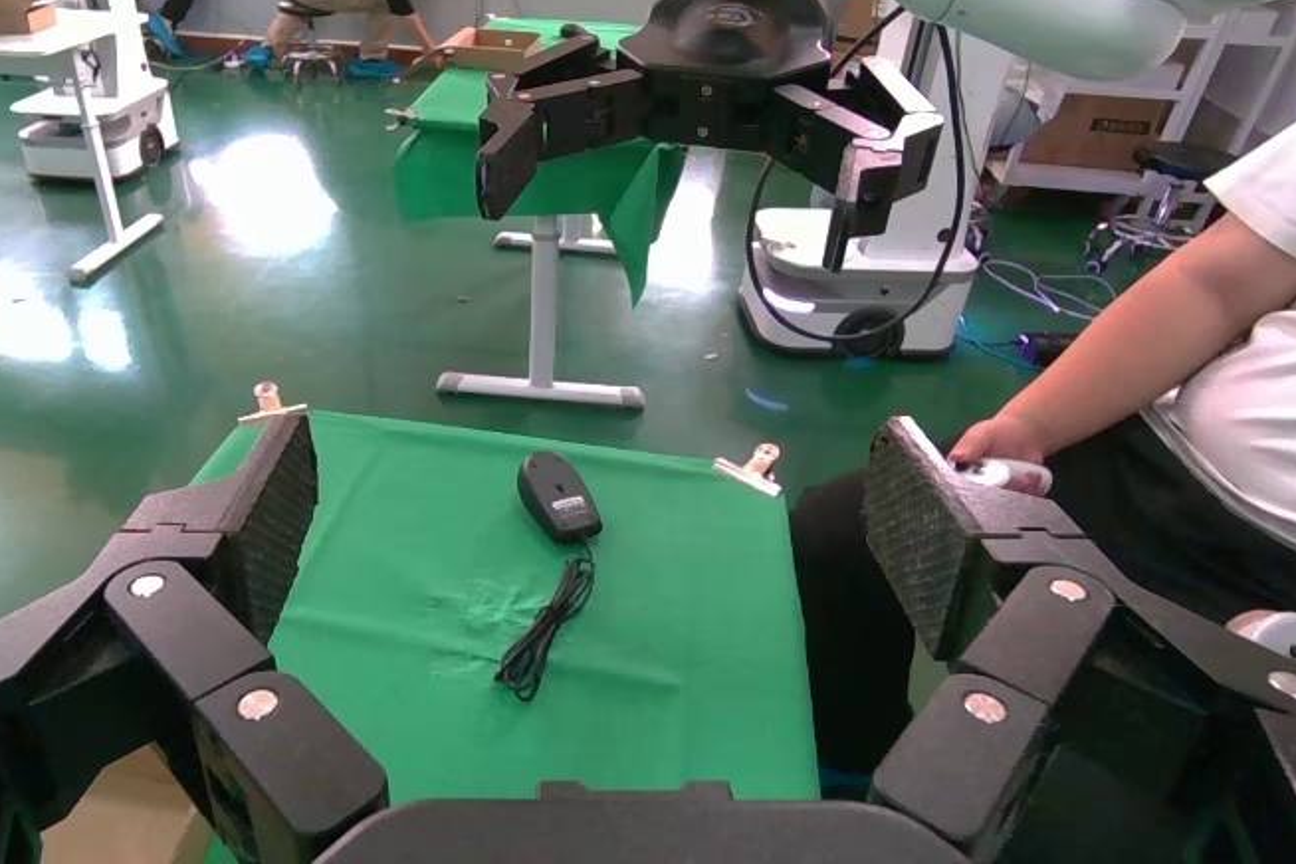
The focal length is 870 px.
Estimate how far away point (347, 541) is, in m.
0.798
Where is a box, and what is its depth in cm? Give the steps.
Position in the image: (1100, 129)
Opposite edges: (1093, 166), (1098, 97)
Span in the image = sqrt((1098 - 1093)**2 + (166 - 97)**2) = 69 px
Physical span ~ 23.6 cm
Distance = focal length * physical span / span in the image = 870 * 23.6 / 69 = 297.6 cm
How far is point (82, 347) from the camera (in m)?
2.174
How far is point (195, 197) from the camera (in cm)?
301.0
